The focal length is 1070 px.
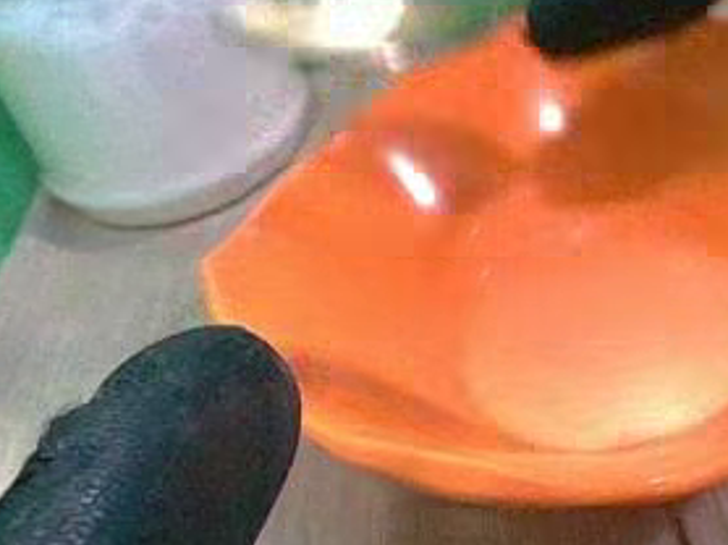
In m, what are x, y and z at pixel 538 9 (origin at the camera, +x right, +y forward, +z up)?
(0.038, 0.230, 0.057)

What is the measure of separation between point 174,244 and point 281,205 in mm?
105

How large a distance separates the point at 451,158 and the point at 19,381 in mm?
152

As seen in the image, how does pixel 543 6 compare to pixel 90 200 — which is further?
pixel 90 200

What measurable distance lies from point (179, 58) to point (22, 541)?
12.29 inches

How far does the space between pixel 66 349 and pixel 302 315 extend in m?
0.116

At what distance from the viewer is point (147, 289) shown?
36.8cm

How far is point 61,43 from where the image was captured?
0.353 metres

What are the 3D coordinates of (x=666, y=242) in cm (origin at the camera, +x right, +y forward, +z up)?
(8.7, 29.8, 0.9)

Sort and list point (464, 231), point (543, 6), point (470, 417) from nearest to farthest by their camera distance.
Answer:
1. point (543, 6)
2. point (470, 417)
3. point (464, 231)

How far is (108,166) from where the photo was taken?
0.382 meters

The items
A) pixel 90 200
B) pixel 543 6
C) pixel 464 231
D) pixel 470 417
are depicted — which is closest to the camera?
pixel 543 6

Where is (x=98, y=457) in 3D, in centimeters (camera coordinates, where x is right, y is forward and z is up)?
(-1.8, 7.5, -1.3)

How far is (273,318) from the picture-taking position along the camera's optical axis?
0.860 feet

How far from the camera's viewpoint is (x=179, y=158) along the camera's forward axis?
381 mm

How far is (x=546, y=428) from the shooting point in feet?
0.877

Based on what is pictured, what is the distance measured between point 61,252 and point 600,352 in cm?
20.5

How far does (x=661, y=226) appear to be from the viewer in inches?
11.85

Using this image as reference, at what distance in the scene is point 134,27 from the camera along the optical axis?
354 mm

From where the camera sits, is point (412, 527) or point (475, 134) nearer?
point (412, 527)

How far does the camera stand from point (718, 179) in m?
0.291

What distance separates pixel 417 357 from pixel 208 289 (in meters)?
0.059
